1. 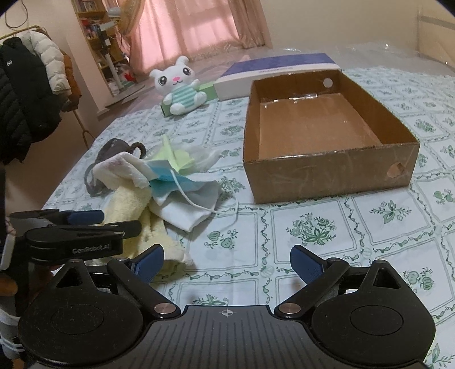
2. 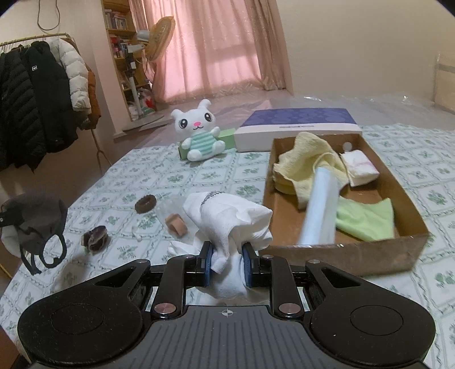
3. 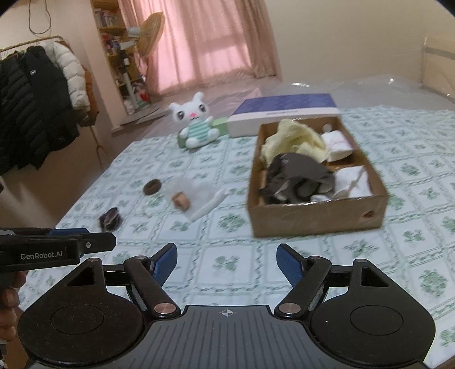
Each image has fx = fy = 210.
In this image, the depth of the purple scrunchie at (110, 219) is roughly 42 centimeters.
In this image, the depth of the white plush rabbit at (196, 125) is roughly 65 centimeters.
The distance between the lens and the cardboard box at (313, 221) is 29 centimeters.
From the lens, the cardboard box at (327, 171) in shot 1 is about 21 centimeters away.
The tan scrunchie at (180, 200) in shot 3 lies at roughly 42 centimeters from the camera.
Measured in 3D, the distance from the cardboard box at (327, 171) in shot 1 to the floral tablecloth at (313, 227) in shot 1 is 6 centimeters.
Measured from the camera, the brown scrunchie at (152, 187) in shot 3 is 51 centimeters away.
